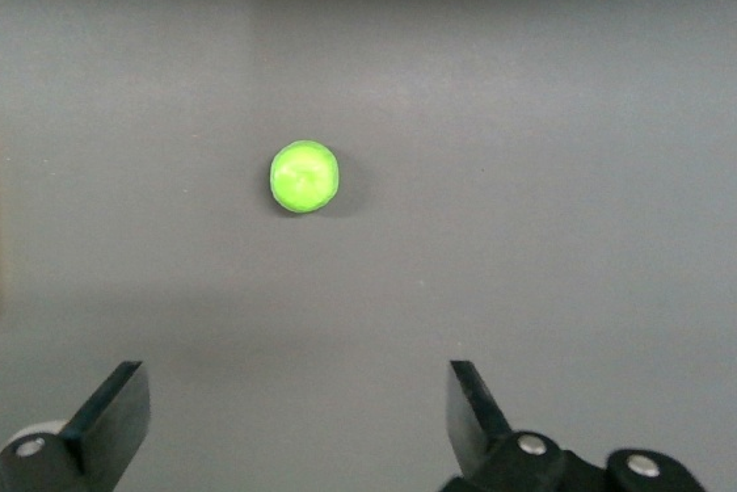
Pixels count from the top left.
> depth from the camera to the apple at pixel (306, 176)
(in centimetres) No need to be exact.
49 centimetres
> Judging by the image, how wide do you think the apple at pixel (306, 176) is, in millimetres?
69 millimetres
